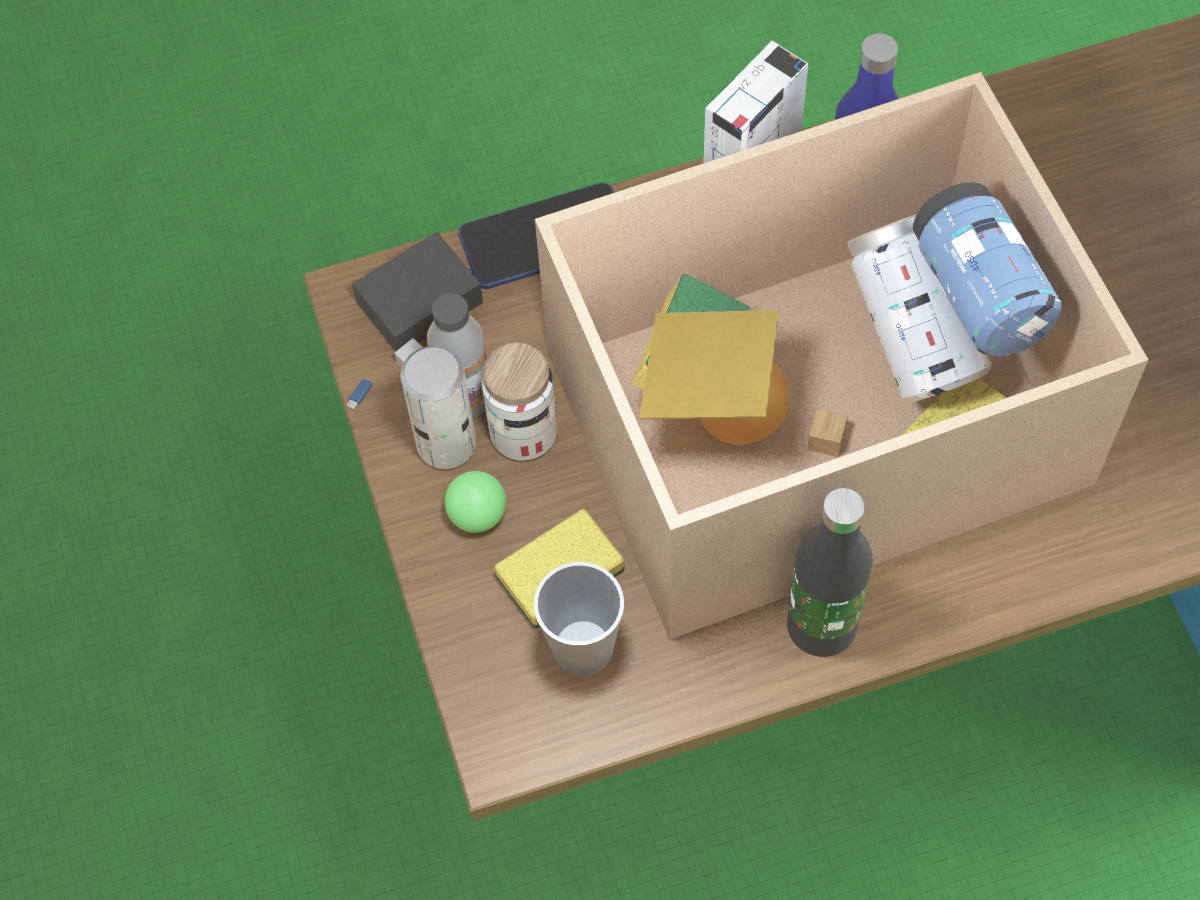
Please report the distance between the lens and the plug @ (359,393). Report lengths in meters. 1.84 meters
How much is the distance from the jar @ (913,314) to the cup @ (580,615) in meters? 0.38 meters
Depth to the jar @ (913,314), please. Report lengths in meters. 1.72 meters
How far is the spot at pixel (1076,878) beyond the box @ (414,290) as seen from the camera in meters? 0.64 meters
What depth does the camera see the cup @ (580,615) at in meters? 1.72 meters
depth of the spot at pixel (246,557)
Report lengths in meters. 2.72 meters
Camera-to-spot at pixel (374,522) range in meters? 2.74 meters
